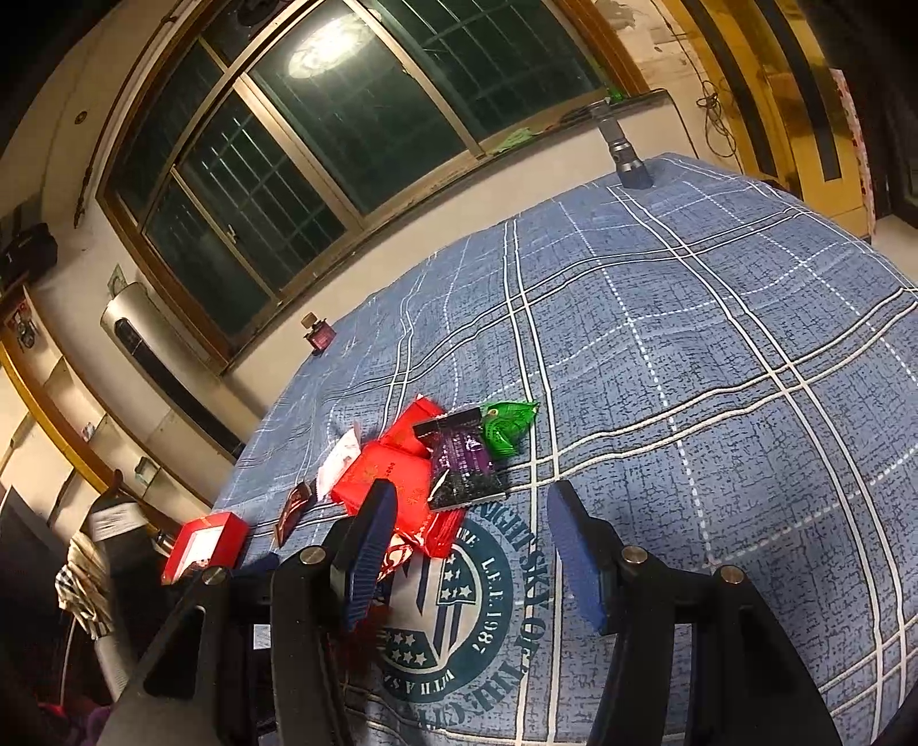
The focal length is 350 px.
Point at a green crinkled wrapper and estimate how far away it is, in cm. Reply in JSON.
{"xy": [508, 425], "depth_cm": 22.0}
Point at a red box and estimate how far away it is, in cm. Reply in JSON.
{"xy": [201, 543], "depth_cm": 40.1}
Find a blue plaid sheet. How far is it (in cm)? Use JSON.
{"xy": [660, 322], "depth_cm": 20.2}
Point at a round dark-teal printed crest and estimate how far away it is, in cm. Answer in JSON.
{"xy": [459, 609], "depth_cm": 16.1}
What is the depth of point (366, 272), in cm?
142.5
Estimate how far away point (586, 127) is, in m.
0.926
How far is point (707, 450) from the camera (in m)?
0.141
